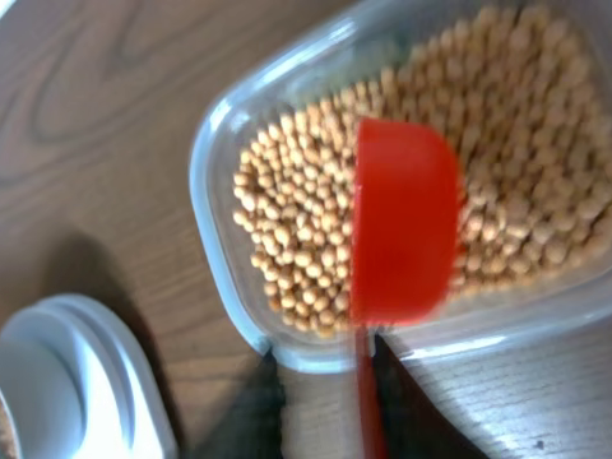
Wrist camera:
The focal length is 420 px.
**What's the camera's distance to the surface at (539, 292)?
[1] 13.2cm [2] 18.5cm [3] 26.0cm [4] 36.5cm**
1

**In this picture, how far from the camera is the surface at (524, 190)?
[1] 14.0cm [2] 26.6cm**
1

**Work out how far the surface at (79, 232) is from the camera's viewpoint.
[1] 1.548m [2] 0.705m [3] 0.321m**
3

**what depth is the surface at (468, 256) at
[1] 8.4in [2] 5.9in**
2

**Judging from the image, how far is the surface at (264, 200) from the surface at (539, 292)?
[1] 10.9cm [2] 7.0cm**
1

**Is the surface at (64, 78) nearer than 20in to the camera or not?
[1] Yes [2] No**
1

